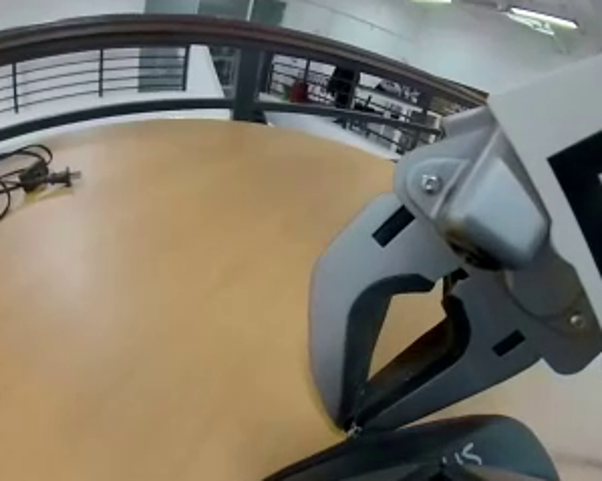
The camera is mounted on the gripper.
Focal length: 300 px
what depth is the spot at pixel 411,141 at 137.7 in
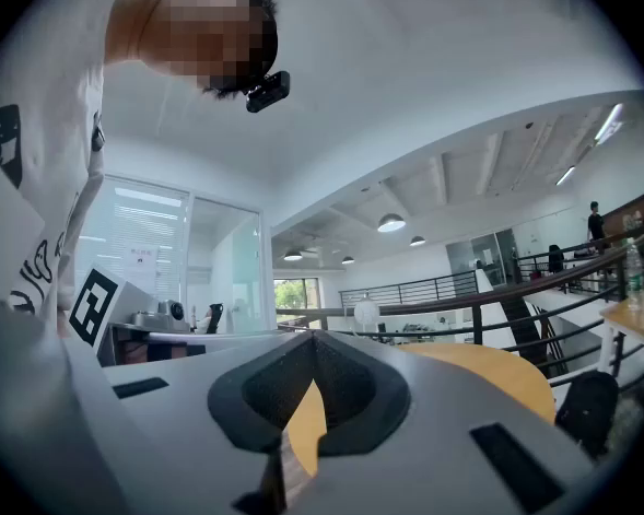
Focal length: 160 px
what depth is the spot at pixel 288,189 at 84.6 in
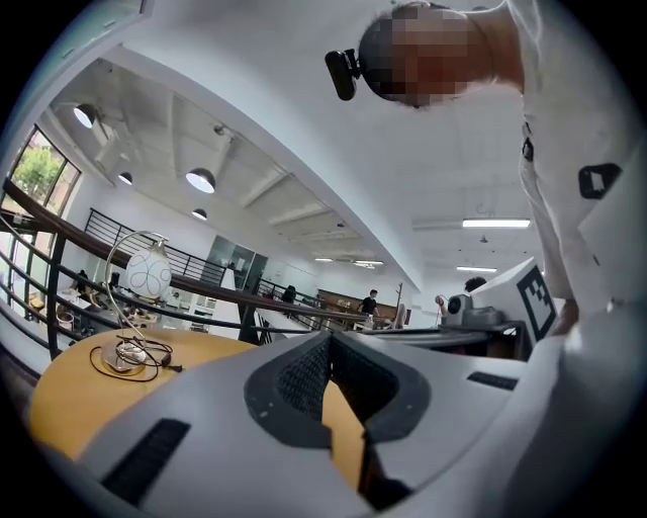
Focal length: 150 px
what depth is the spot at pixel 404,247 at 126.6 in
